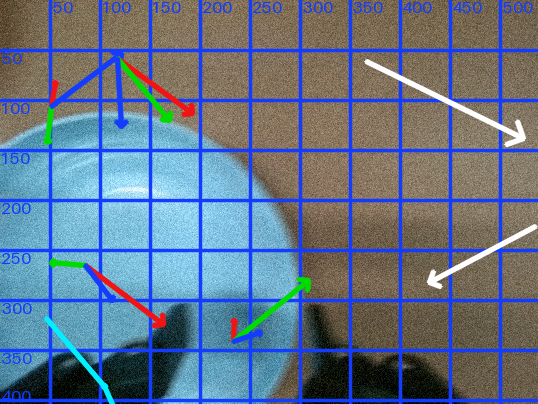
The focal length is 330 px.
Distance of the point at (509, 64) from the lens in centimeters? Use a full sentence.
The point at (509, 64) sits 18.9 centimeters from the camera.

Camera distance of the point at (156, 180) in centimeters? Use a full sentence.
The camera is separated from the point at (156, 180) by 18.8 centimeters.

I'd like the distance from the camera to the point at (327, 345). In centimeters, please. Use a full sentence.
The range from the camera to the point at (327, 345) is 11.9 centimeters.

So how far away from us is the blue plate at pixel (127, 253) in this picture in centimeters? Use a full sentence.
Looking through the camera, the blue plate at pixel (127, 253) is about 19.1 centimeters away.

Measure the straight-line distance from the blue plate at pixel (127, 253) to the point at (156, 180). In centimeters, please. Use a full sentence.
The vector from the blue plate at pixel (127, 253) to the point at (156, 180) has a length of 4.7 centimeters.

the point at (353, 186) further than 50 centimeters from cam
No

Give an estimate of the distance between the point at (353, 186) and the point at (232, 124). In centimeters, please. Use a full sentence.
In the real scene, the point at (353, 186) and the point at (232, 124) are separated by 8.0 centimeters, point to point.

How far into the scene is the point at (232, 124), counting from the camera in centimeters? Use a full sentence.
From the viewpoint of this photo, the point at (232, 124) is 19.1 centimeters away.

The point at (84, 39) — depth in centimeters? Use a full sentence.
Relative to the camera, the point at (84, 39) sits at a depth of 18.8 centimeters.

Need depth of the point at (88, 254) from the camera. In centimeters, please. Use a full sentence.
The point at (88, 254) is at a depth of 19.1 centimeters.

